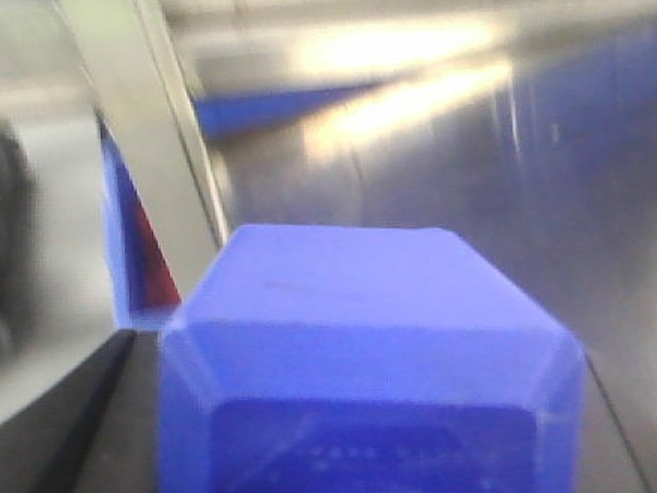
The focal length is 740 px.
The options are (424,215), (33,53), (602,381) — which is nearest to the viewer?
(602,381)

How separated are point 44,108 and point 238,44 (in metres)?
0.162

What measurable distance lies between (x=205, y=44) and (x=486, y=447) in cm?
52.0

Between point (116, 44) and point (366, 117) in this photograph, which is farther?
point (366, 117)

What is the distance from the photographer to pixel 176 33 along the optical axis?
550mm

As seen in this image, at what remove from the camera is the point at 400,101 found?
0.591m

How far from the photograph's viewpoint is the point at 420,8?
1.981 feet

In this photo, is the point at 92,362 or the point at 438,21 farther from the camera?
the point at 438,21

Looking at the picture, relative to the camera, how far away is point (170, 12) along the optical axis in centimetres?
56.3

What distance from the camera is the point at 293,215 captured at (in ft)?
1.660

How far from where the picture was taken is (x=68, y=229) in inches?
66.27

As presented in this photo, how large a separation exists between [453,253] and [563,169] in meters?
0.432

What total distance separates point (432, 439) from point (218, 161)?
0.507 m

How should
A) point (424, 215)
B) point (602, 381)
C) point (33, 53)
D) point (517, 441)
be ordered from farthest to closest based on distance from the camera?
point (33, 53)
point (424, 215)
point (602, 381)
point (517, 441)

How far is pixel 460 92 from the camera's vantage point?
591 mm

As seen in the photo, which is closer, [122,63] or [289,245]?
[289,245]

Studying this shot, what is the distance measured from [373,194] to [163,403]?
449mm

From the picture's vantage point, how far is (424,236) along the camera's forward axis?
11.8cm

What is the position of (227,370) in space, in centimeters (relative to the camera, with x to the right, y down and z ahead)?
(-0.9, 1.2, 7.0)

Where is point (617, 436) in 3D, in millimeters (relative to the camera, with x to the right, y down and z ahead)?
(33, 22, 84)

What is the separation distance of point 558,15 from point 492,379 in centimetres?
62.7

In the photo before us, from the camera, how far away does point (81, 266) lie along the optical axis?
1582mm

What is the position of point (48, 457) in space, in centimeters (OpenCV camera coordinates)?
(-2.7, 2.1, 7.4)
